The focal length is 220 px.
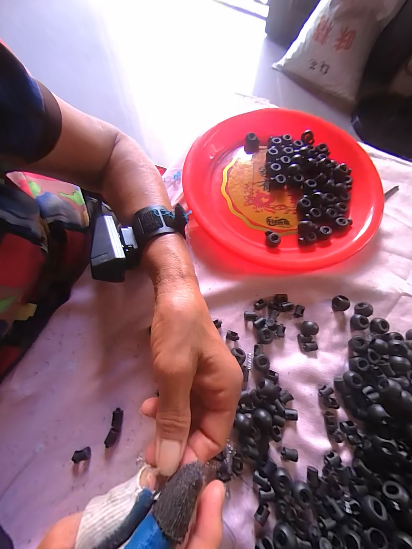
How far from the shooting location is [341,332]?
252 millimetres

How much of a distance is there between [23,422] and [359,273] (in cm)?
39.3

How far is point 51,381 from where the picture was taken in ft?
0.738

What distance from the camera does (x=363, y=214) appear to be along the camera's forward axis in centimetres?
28.9

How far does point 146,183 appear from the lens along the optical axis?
0.235 meters

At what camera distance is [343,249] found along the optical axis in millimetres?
265

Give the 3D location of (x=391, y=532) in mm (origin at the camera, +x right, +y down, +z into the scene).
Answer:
(153, 212, 181)

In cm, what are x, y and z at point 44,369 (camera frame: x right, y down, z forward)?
(-16.7, 9.8, 22.8)

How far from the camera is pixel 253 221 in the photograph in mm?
300

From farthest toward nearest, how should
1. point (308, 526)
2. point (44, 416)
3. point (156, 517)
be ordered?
point (44, 416) > point (308, 526) > point (156, 517)

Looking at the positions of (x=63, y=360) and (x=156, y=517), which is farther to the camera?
(x=63, y=360)

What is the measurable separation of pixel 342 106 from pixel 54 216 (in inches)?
56.50

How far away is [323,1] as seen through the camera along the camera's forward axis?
3.127 feet

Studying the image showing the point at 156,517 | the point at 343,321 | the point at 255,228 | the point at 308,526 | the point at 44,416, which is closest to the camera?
the point at 156,517

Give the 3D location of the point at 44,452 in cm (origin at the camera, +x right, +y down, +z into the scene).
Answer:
(-15.2, 16.8, 20.8)

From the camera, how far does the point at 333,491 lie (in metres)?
0.198

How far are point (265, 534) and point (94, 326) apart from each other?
0.815 ft

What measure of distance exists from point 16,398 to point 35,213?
0.599 feet

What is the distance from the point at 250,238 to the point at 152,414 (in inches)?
8.70

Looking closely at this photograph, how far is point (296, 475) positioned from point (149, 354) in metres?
0.181

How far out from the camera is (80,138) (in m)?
0.224

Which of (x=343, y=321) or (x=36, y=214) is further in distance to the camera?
(x=343, y=321)
